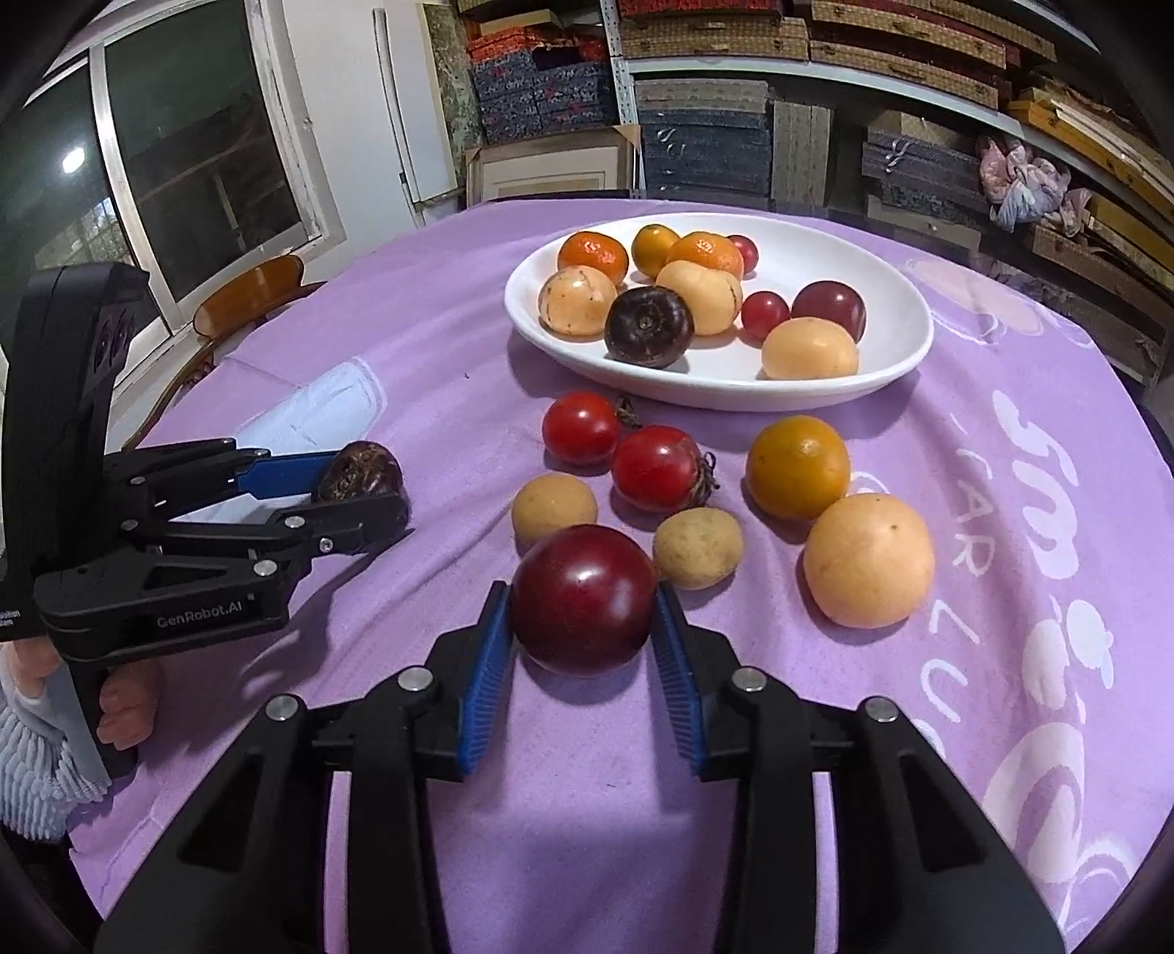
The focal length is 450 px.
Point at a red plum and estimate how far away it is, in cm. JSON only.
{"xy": [584, 599], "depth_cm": 10.3}
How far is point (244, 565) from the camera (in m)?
0.096
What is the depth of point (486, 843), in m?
0.094
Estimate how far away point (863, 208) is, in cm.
94.7
